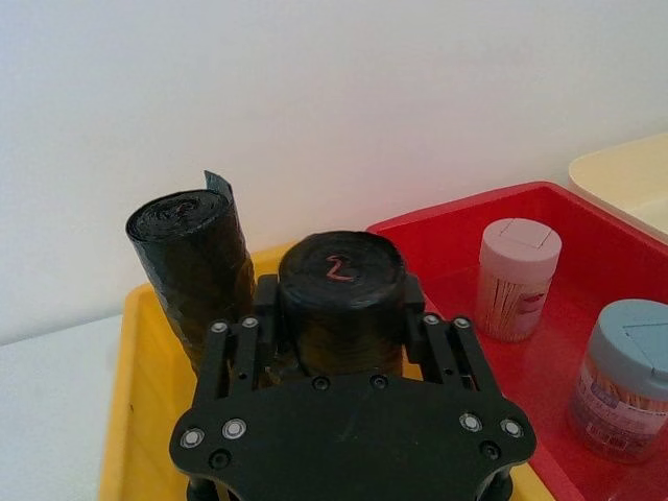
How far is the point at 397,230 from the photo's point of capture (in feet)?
1.224

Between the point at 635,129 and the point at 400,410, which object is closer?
the point at 400,410

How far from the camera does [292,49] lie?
1.023 feet

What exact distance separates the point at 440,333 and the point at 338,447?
6.7 cm

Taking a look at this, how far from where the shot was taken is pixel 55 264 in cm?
36.7

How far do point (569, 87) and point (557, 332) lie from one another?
0.248 m

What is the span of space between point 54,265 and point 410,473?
1.267ft

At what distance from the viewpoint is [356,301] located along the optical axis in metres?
0.144

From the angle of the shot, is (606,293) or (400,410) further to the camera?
(606,293)

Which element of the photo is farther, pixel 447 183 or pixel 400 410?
pixel 447 183

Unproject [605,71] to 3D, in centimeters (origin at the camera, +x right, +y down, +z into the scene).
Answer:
(27.8, -18.4, 41.4)

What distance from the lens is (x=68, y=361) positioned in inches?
14.07

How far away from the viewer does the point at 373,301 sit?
14.4 centimetres

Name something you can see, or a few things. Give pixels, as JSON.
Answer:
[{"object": "taller roll", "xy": [188, 261]}]

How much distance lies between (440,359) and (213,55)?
10.74 inches

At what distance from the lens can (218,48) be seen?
299 millimetres

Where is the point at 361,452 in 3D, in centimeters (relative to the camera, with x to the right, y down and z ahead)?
(0.7, 4.7, 9.6)

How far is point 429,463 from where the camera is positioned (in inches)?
3.68
